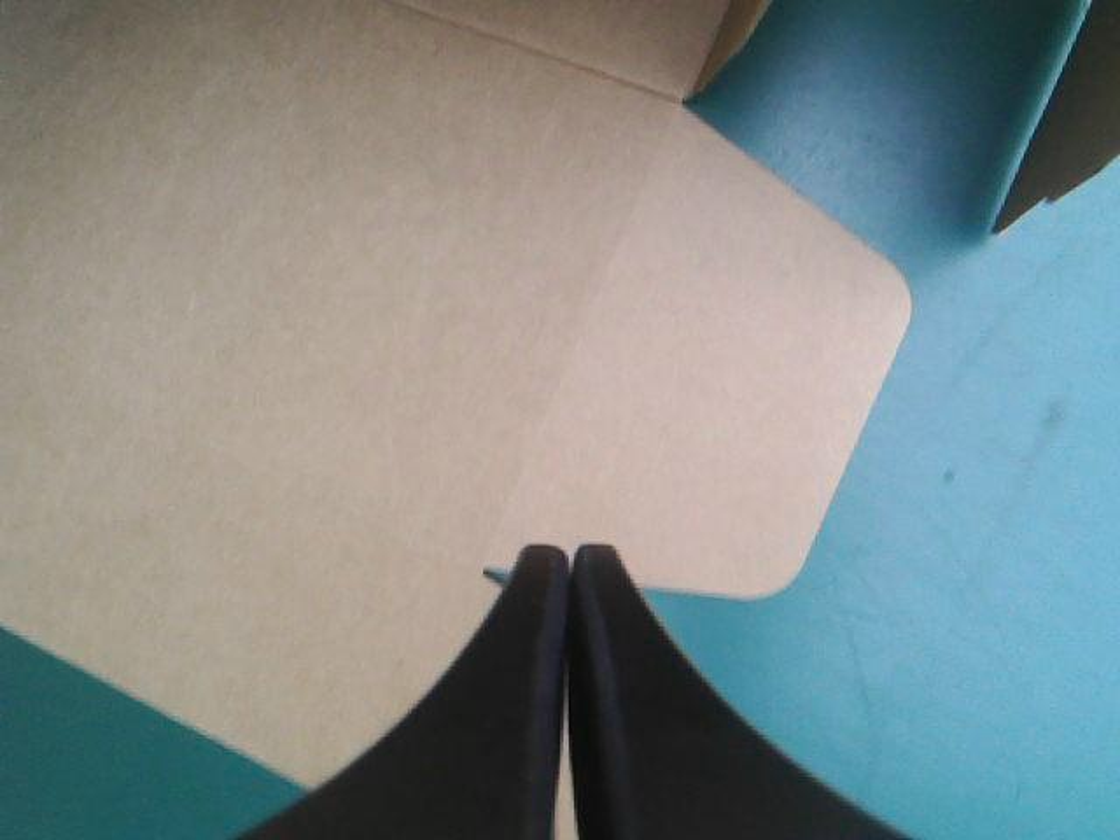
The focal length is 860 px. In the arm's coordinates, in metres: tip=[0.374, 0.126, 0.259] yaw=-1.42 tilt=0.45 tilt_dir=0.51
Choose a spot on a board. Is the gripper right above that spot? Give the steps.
Board: at (263, 317)
Going straight down, the gripper lands at: (646, 505)
Error right in the image ≈ -0.142 m
Error up in the image ≈ 0.065 m
Image right, in the arm's axes = (cos(yaw), sin(yaw)) = (cos(-1.42), sin(-1.42)) = (0.150, -0.989)
Image up, in the arm's axes = (-sin(yaw), cos(yaw)) = (0.989, 0.150)
Move = error right · image right + error up · image up = -0.142 · (0.150, -0.989) + 0.065 · (0.989, 0.150) = (0.043, 0.150) m
New position = tip + move = (0.374, 0.126) + (0.043, 0.150) = (0.417, 0.276) m
Distance to move = √(0.043² + 0.150²) = 0.156 m
Lined up (within 0.02 m)? 0.156 ≥ 0.02, so no
